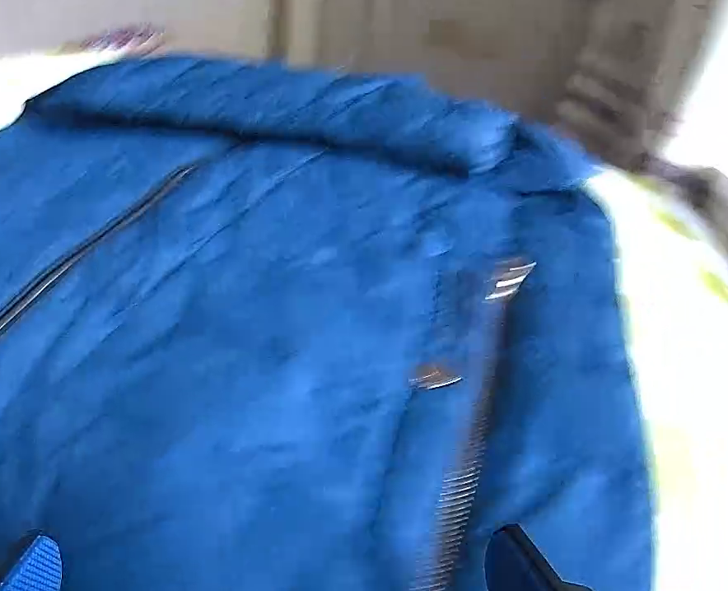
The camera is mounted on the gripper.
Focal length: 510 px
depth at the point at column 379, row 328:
222 mm
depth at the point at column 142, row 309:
203 mm
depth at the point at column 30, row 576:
73 mm
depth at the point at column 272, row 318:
211 mm
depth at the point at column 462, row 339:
231 mm
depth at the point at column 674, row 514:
182 mm
